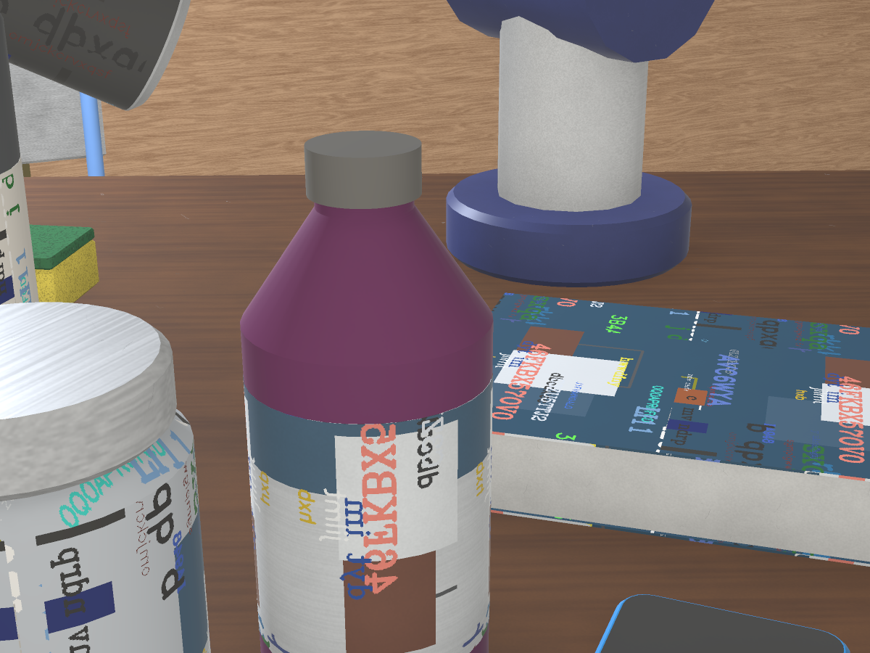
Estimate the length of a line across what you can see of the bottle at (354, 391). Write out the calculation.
Actual size ≈ 6.5 cm
Endpoints: (244, 391), (492, 391)
Size in pixels = 492 − 244 = 248 px
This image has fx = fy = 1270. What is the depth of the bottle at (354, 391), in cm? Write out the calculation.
Depth = focal length × actual size / size in pixels = 1270 × 6.5 / 248 = 33.3 cm
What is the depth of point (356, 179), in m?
0.313
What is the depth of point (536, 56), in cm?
67.5
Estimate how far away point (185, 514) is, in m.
0.241
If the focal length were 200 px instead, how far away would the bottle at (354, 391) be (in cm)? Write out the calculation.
Depth = focal length × actual size / size in pixels = 200 × 6.5 / 248 = 5.2 cm
